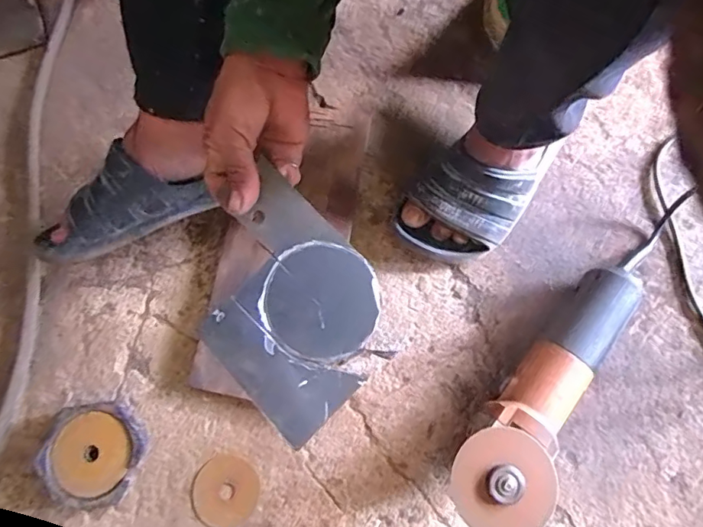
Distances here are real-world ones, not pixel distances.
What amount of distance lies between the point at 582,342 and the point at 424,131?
11.79 inches

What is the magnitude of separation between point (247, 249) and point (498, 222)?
27.6 cm

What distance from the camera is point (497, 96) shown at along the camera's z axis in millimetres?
438

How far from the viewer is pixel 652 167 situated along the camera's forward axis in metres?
0.576

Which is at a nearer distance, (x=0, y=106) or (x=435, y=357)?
(x=435, y=357)

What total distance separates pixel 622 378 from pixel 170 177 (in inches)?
20.23

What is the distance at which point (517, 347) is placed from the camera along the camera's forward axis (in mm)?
535

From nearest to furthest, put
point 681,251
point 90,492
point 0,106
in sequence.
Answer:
point 90,492 < point 681,251 < point 0,106

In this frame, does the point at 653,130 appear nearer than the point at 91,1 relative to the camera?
Yes

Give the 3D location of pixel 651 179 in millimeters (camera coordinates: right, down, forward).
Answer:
(348, -97, 574)

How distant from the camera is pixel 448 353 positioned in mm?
541

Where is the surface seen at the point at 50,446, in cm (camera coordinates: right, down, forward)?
(-29.5, 17.9, 49.9)

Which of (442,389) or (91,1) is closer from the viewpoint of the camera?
(442,389)

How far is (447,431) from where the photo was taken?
51.9cm

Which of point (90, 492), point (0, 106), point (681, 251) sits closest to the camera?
point (90, 492)

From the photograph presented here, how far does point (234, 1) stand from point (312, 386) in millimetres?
272

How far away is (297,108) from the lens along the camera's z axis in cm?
37.0

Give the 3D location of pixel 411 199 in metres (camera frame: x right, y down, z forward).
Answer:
(0.067, -0.071, 0.556)

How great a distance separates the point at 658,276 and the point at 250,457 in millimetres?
477

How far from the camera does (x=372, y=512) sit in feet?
1.652

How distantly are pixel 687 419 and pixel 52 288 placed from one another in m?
0.692

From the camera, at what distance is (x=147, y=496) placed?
1.671 feet

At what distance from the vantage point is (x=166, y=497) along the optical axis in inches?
20.04
